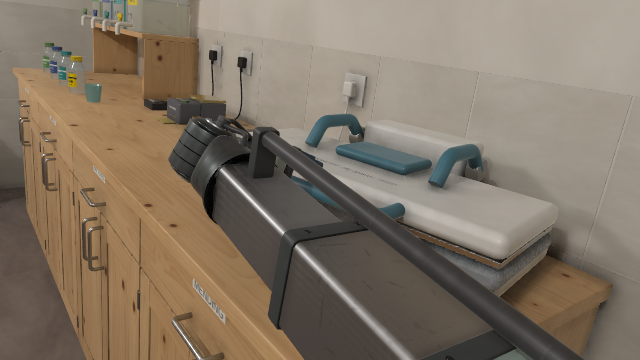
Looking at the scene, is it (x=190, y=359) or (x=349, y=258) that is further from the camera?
(x=190, y=359)

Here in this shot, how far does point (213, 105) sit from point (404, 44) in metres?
0.784

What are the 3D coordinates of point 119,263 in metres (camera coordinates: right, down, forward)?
(-0.496, 0.207, 1.175)

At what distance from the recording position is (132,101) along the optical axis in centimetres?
195.2

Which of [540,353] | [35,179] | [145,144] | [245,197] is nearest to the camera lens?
[540,353]

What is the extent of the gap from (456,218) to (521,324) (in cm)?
42.6

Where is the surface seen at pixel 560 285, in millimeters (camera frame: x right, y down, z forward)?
(405, 178, 799)

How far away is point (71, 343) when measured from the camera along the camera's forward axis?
5.942 feet

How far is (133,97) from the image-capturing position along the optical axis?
6.712 ft

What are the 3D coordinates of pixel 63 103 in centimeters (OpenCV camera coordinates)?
(-94.4, -28.2, 174.7)

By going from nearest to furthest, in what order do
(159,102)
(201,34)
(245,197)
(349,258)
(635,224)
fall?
1. (349,258)
2. (245,197)
3. (635,224)
4. (159,102)
5. (201,34)

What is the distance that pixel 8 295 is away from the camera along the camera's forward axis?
2.053m

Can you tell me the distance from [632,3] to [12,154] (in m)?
3.491

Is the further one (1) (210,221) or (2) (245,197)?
(1) (210,221)

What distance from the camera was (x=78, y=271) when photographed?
159.9 cm

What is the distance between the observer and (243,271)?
0.716 meters

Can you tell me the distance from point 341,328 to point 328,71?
1.188 metres

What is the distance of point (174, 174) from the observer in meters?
1.116

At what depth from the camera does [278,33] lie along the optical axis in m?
1.596

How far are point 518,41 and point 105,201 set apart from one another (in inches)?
40.77

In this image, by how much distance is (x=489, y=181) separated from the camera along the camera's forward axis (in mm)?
1009

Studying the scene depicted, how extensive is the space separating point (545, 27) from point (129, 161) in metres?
0.966

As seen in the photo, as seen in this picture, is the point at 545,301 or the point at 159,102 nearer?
the point at 545,301
